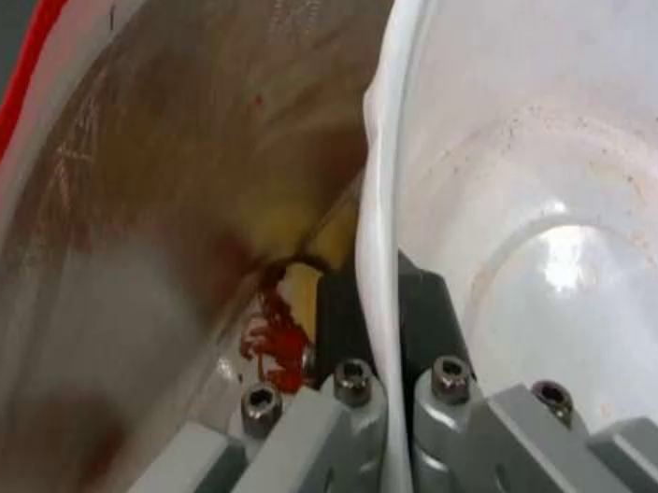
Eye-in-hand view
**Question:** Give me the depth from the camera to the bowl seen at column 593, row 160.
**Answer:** Around 19.4 centimeters.

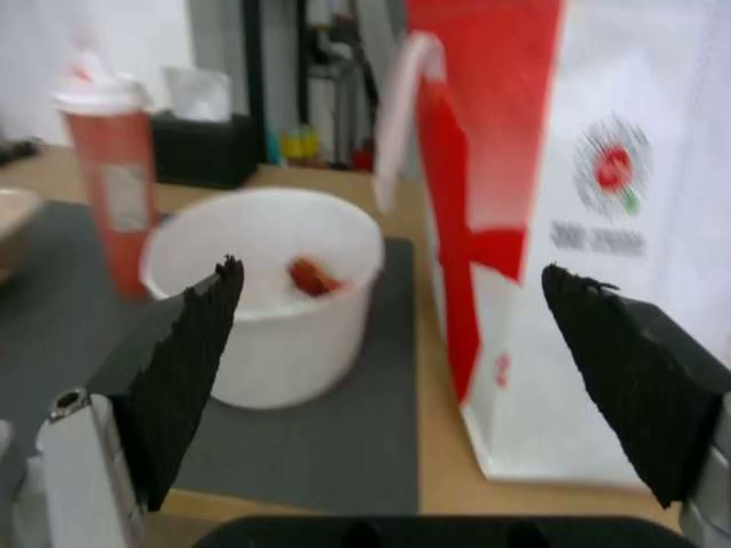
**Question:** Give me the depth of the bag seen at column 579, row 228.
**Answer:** Around 24.3 centimeters.

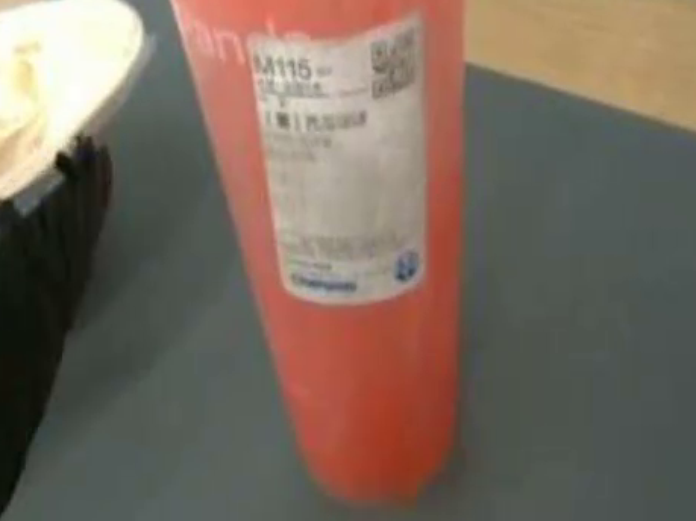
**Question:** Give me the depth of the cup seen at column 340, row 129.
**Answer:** Around 16.5 centimeters.

